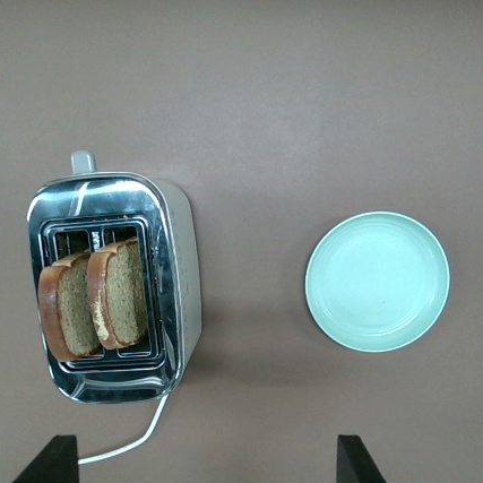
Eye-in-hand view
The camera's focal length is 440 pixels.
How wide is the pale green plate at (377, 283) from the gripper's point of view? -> 19.9cm
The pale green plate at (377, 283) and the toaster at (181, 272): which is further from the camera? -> the pale green plate
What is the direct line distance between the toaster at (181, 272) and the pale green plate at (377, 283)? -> 29.0cm
